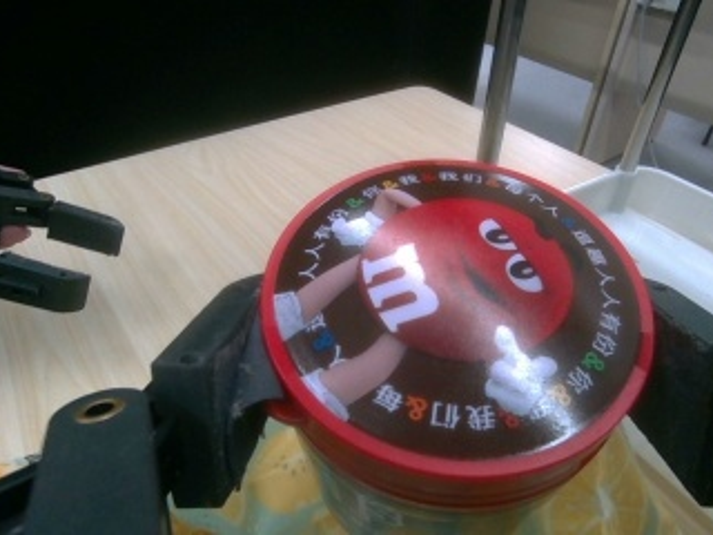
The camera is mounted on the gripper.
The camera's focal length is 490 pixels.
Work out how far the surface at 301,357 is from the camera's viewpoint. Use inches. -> 2.9
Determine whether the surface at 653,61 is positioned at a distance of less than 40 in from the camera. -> No.
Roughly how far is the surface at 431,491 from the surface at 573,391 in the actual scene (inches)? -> 1.0
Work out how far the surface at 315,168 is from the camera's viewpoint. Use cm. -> 50.8
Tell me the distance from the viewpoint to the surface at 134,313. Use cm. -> 35.1
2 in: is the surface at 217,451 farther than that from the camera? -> Yes.
